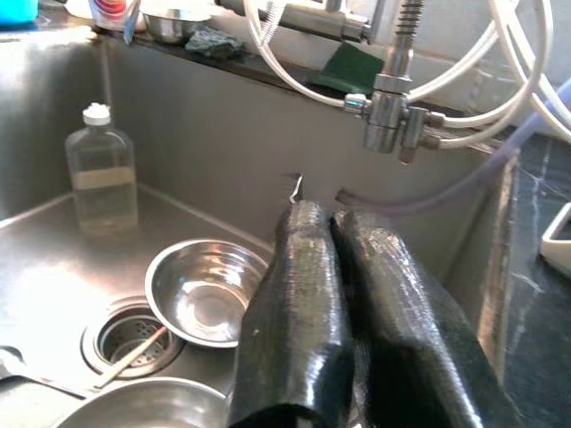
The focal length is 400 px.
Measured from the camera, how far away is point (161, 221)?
0.570m

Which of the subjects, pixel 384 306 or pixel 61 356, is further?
pixel 61 356

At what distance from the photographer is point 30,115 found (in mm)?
483

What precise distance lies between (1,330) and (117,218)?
180 millimetres

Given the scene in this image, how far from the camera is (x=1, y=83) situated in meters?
0.444

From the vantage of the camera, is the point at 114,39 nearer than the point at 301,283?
No

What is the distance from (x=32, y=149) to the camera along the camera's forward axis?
1.640 feet

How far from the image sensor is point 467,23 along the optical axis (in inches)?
14.04

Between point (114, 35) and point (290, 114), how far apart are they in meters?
0.274

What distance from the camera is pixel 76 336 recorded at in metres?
0.410

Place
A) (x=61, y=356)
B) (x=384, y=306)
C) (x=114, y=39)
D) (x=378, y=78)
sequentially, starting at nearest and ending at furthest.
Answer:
(x=384, y=306), (x=378, y=78), (x=61, y=356), (x=114, y=39)

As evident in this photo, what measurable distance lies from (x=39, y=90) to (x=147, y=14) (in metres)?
0.164

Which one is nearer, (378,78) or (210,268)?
(378,78)

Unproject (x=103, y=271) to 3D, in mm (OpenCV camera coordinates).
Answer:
(-224, 71, 486)

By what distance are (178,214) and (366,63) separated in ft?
1.093

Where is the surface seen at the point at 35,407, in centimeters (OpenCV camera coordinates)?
(-21.7, 16.8, 34.0)

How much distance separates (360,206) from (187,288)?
217 millimetres

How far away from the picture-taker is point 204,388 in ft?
1.136

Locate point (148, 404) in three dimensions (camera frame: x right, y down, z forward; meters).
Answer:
(-0.115, 0.160, 0.329)

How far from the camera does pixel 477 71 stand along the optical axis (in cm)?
36.4

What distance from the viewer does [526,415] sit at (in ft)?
0.402

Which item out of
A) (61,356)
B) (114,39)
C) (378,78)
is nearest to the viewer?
(378,78)

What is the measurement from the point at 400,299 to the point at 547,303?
15.2cm
